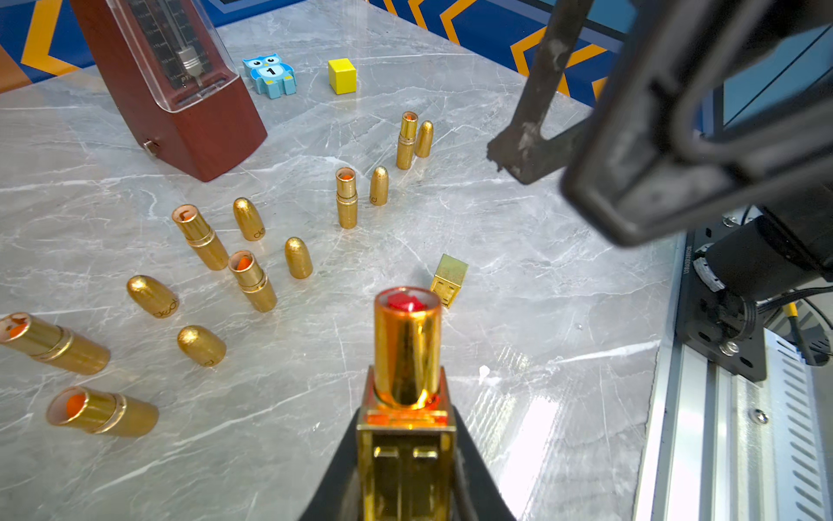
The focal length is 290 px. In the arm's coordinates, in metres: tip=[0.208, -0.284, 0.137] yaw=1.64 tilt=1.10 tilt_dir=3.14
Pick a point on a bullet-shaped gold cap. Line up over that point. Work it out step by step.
Bullet-shaped gold cap: pixel (247, 215)
Spot straight below the gripper: (408, 419)
Offset right in the image ≈ -0.124 m
Offset up in the image ≈ 0.156 m
Image right, in the arm's axes = (cos(yaw), sin(yaw)) = (cos(1.64), sin(1.64)) = (-0.069, 0.998)
Image up, in the arm's axes = (-sin(yaw), cos(yaw)) = (-0.998, -0.069)
Move = offset right * image right + offset up * image up = -0.124 * (-0.069, 0.998) + 0.156 * (-0.998, -0.069) = (-0.147, -0.135) m
New position = tip + move = (0.208, -0.284) + (-0.147, -0.135) = (0.061, -0.419) m
Distance to move = sqrt((-0.147)^2 + (-0.135)^2) = 0.200 m
Lined up to begin with (within 0.02 m)? 0.200 >= 0.02, so no
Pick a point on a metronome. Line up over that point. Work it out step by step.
Metronome: pixel (178, 89)
Spot straight below the gripper: (408, 419)
Offset right in the image ≈ -0.190 m
Offset up in the image ≈ 0.240 m
Image right, in the arm's axes = (cos(yaw), sin(yaw)) = (cos(1.64), sin(1.64)) = (-0.069, 0.998)
Image up, in the arm's axes = (-sin(yaw), cos(yaw)) = (-0.998, -0.069)
Move = offset right * image right + offset up * image up = -0.190 * (-0.069, 0.998) + 0.240 * (-0.998, -0.069) = (-0.226, -0.206) m
New position = tip + move = (0.208, -0.284) + (-0.226, -0.206) = (-0.018, -0.490) m
Distance to move = sqrt((-0.226)^2 + (-0.206)^2) = 0.306 m
Lined up to begin with (within 0.02 m)? 0.306 >= 0.02, so no
